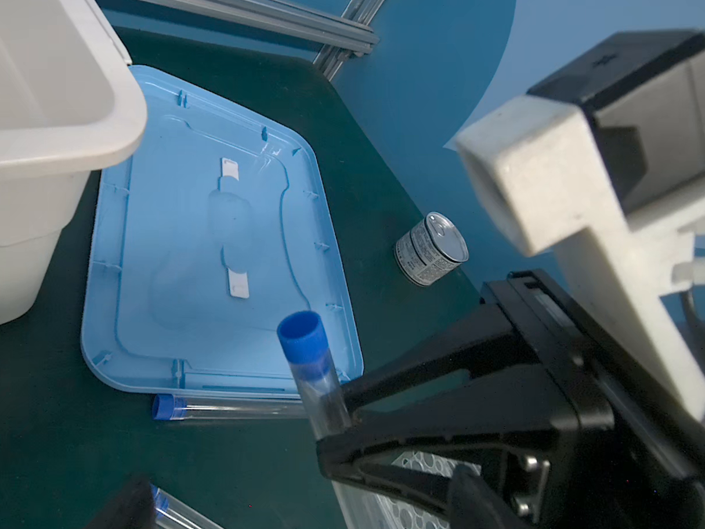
Quick question: up or down in the image to get the gripper away from the test tube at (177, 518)?
up
To reach the test tube, which is stationary, would the blue lid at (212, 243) move closer to the camera or farther from the camera?
closer
If the robot picked up the test tube, which way would it have to carry it in the image to reach the blue lid, down or up?
up
